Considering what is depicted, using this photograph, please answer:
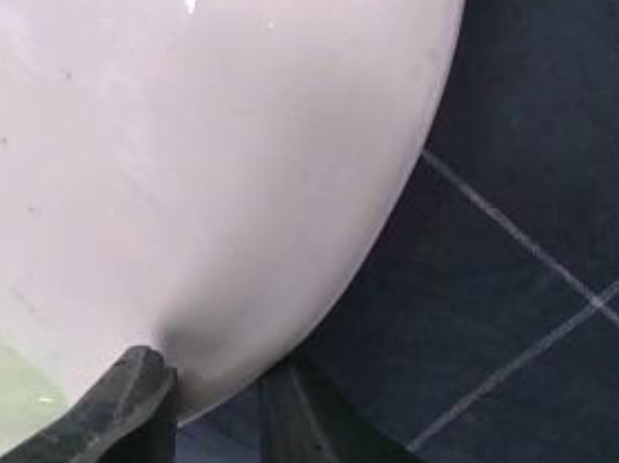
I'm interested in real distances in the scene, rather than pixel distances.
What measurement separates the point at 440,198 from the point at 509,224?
11mm

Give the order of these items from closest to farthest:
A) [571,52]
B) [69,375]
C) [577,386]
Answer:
[571,52] < [577,386] < [69,375]

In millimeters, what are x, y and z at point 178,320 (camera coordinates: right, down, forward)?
(-23, 16, 152)

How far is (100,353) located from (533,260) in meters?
0.080

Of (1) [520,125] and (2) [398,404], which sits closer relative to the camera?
(1) [520,125]

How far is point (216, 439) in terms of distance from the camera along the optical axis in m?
0.164

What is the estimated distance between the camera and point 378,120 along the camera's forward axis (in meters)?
0.127

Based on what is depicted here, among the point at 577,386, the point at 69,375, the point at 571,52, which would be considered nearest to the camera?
the point at 571,52

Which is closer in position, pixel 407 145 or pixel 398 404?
pixel 407 145

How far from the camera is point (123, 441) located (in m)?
0.094

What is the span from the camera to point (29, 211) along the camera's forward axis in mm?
150

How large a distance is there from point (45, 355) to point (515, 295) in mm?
89

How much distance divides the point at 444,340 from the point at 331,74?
0.155 ft

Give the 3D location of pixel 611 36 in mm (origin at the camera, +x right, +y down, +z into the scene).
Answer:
(39, -25, 116)

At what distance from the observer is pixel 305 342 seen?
15.1 cm

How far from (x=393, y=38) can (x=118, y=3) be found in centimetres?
4.2

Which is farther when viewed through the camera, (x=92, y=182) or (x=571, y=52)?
(x=92, y=182)

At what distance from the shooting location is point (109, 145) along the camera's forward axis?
0.461ft

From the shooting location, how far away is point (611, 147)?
4.83 inches

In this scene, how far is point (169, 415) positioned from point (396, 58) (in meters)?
0.060

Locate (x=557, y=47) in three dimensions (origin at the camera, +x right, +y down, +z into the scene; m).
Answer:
(0.033, -0.024, 0.119)

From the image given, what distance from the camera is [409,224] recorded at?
5.33 inches

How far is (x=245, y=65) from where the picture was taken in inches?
5.08
